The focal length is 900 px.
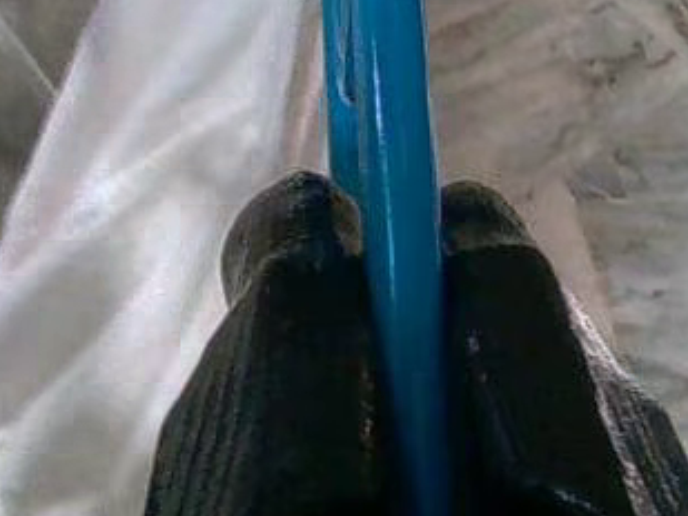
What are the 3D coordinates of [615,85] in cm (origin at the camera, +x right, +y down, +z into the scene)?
(42.5, -27.1, 141.1)

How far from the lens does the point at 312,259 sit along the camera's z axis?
72mm

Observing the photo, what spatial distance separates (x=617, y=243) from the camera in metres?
1.22

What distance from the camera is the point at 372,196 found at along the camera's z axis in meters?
0.07

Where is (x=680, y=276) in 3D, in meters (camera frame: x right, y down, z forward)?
(0.446, 0.024, 1.215)

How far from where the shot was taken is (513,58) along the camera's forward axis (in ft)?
4.49

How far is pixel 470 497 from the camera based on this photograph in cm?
6.3

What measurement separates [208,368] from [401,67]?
0.093 ft

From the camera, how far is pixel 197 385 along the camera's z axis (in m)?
0.07

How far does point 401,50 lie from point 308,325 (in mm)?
24

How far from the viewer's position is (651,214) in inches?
49.97

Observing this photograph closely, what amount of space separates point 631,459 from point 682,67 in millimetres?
1567

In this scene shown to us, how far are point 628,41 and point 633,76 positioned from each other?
3.51 inches

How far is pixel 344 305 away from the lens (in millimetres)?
68

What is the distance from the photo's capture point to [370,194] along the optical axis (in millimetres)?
71

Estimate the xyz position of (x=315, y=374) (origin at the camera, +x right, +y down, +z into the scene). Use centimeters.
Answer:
(-0.2, 0.8, 6.3)
